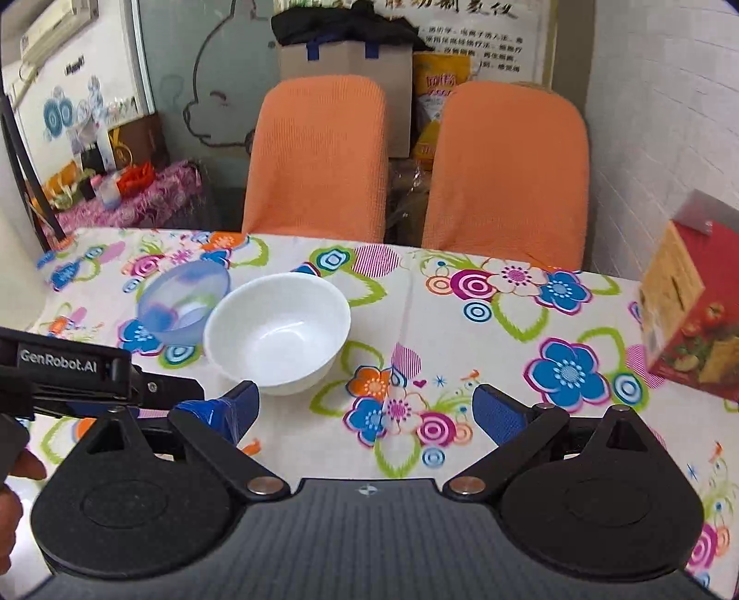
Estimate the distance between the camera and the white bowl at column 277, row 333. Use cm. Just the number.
31.1
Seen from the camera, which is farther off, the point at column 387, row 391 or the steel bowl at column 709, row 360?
steel bowl not found
